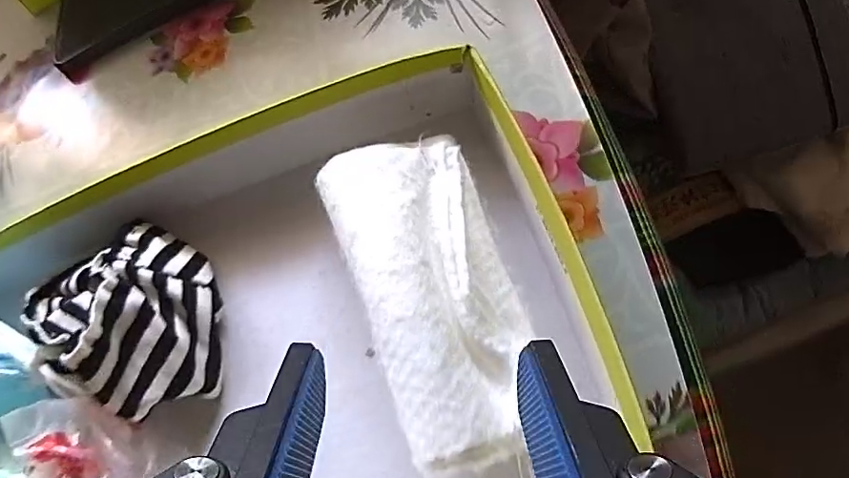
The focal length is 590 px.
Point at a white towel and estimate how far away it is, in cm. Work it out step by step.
Location: (404, 210)
Edges: (370, 325), (508, 277)
Size in pixels = √((508 - 370)² + (325 - 277)²) = 146 px
True size ≈ 4.2 cm
Depth = focal length × true size / size in pixels = 590 × 4.2 / 146 = 17.0 cm
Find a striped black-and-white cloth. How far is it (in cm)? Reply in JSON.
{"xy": [123, 326], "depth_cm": 16.2}
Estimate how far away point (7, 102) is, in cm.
27.4
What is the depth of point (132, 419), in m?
0.16
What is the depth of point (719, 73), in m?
0.41
